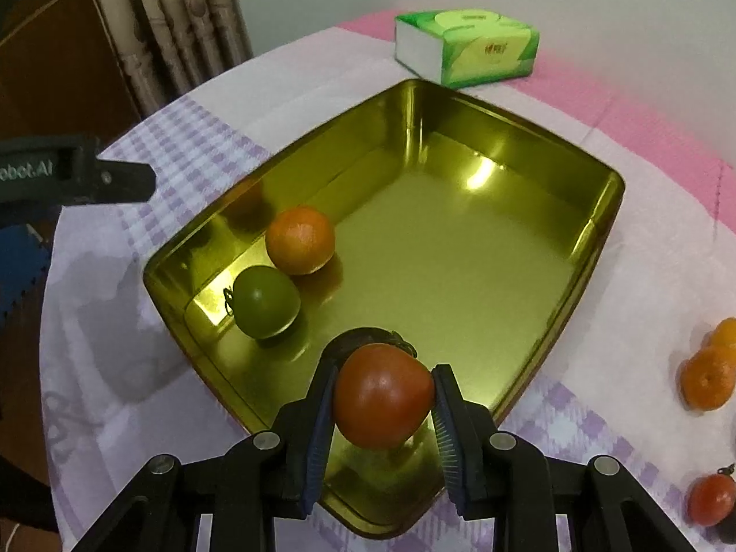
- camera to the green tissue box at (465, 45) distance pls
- 27.1 cm.
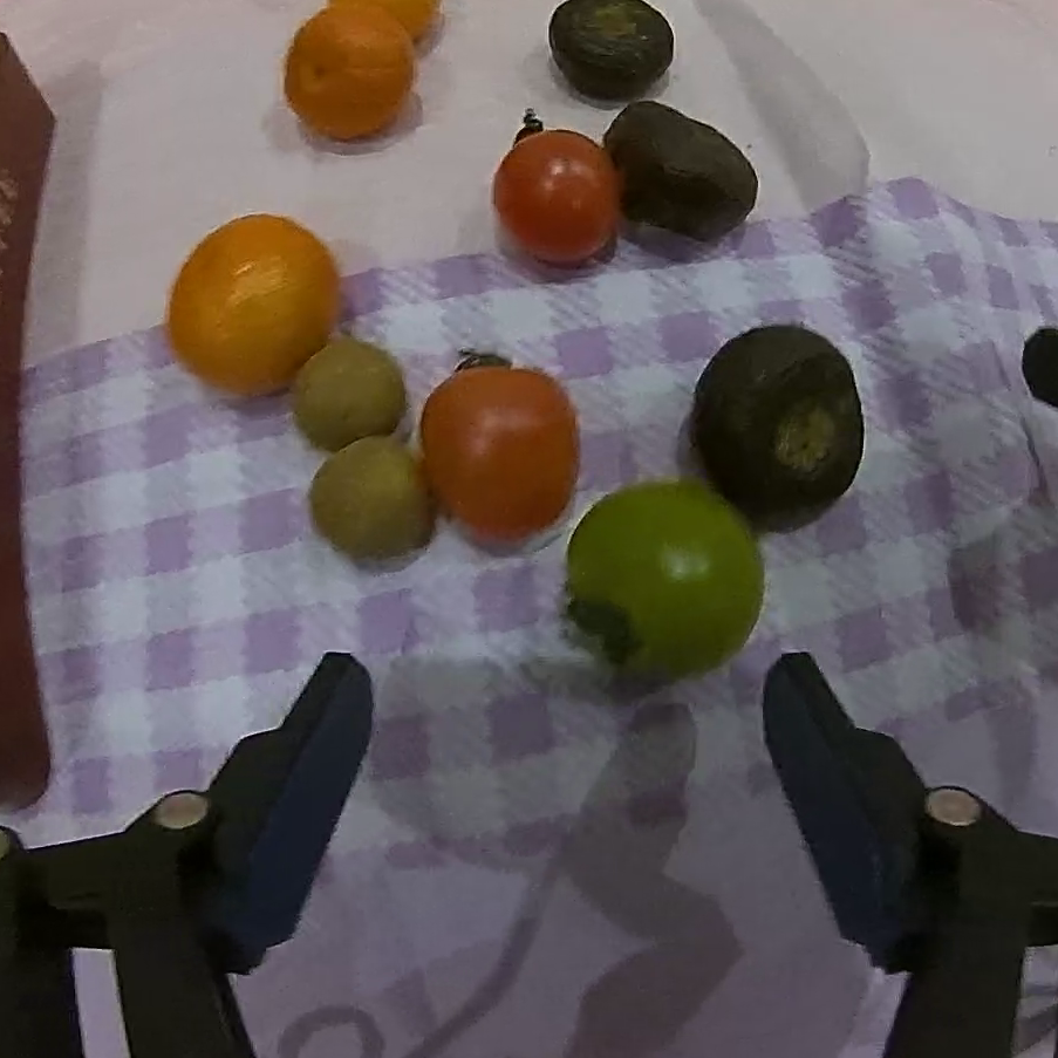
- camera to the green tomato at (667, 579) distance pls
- 11.9 cm.
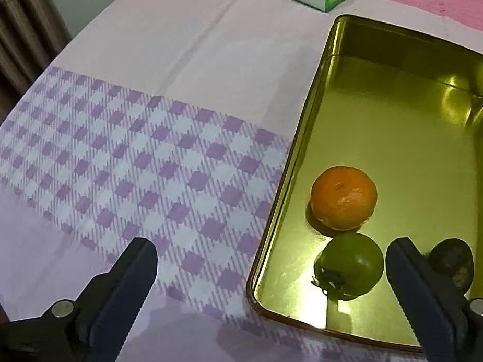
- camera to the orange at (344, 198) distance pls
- 18.1 cm.
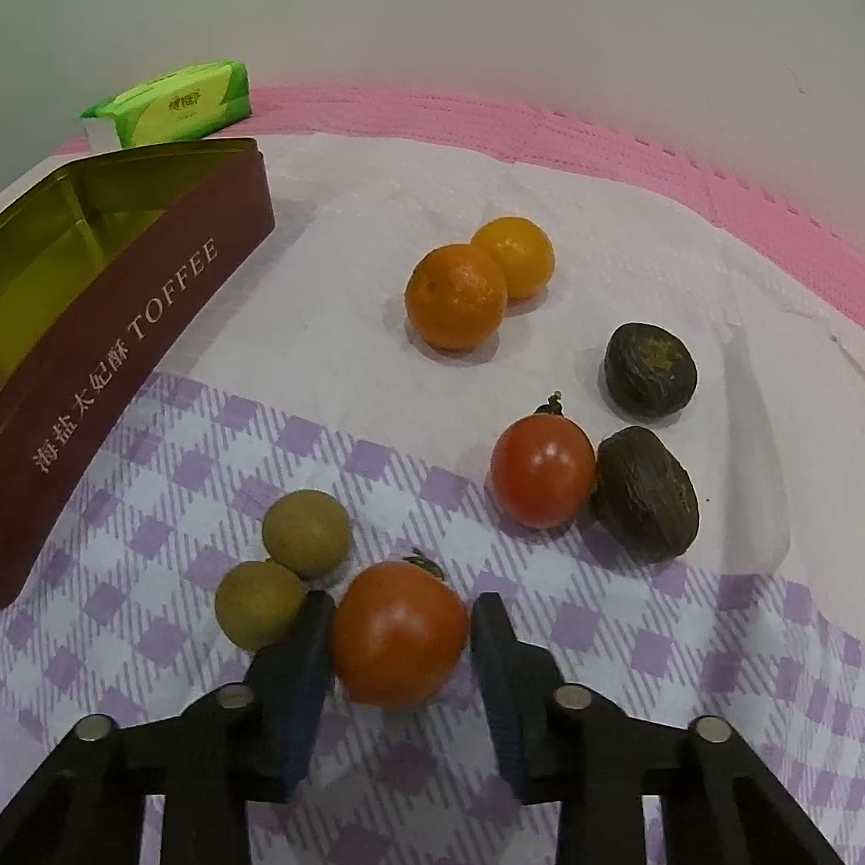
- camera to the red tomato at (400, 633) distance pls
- 9.6 cm.
